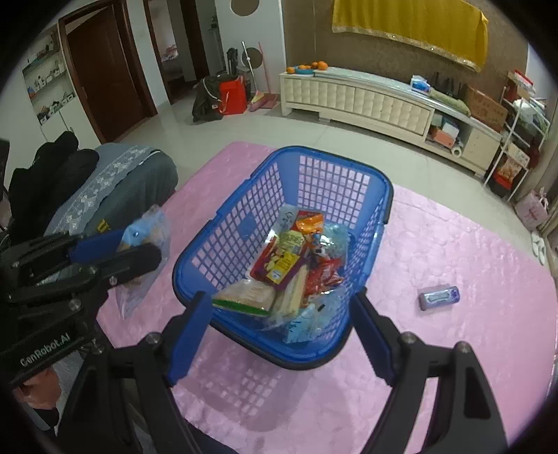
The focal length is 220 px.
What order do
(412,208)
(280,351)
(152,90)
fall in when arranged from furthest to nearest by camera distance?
(152,90) > (412,208) > (280,351)

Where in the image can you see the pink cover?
(459, 330)

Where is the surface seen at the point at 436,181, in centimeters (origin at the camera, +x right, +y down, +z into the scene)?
(96.6, -34.0, 102.8)

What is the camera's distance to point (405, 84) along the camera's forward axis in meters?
1.036

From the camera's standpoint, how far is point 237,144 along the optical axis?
0.557m

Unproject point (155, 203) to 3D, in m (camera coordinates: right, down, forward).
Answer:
(-0.435, -0.118, 0.648)

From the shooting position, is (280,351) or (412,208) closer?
(280,351)

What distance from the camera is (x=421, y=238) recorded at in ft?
1.121

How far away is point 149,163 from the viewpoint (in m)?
0.601

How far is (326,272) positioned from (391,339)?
0.592 feet

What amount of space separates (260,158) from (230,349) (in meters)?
0.425

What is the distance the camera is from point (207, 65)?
2.336 metres

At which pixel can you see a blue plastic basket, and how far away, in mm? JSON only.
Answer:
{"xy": [244, 224], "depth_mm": 292}

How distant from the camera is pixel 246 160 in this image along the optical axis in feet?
1.656

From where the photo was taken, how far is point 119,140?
1.849 meters

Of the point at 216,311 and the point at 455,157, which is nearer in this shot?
the point at 216,311

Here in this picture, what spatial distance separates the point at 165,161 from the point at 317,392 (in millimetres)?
780

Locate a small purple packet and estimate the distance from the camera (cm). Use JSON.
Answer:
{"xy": [439, 297], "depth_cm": 25.7}

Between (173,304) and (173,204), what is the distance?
237 mm

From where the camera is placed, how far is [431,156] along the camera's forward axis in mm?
1169
